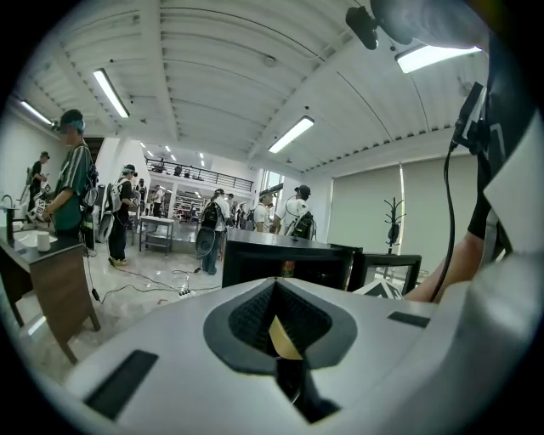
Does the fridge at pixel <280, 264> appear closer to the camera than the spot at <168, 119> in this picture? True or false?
True
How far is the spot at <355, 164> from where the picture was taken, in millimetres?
2482 mm
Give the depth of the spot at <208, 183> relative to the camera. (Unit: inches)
156.1 in
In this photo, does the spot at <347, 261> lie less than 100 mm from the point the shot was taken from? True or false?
False
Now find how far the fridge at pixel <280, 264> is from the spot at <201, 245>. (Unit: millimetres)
2093 mm
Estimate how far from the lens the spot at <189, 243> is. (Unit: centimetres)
272.4 cm
